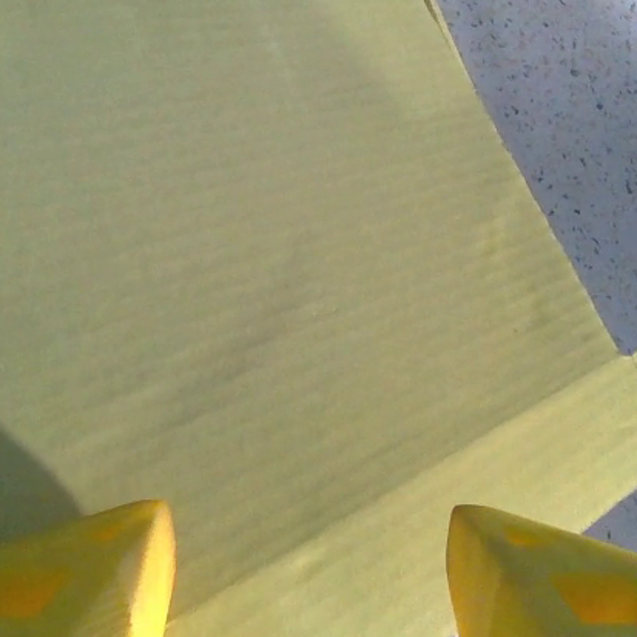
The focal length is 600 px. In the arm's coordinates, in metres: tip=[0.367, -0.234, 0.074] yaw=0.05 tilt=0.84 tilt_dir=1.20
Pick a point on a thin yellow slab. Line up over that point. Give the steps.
Thin yellow slab: at (199, 216)
Going straight down, the gripper lands at: (251, 526)
Gap right in the image: about -0.014 m
Gap up in the image: about 0.064 m
Image right, in the arm's axes = (cos(yaw), sin(yaw)) = (cos(0.05), sin(0.05)) = (0.999, 0.050)
Image up, in the arm's axes = (-sin(yaw), cos(yaw)) = (-0.050, 0.999)
Move = gap right * image right + gap up * image up = -0.014 * (0.999, 0.050) + 0.064 * (-0.050, 0.999) = (-0.017, 0.063) m
Target = tip + move = (0.367, -0.234) + (-0.017, 0.063) = (0.350, -0.171) m
Distance to move = sqrt((-0.017)^2 + 0.063^2) = 0.065 m
Already lined up (within 0.02 m)? 0.065 >= 0.02, so no
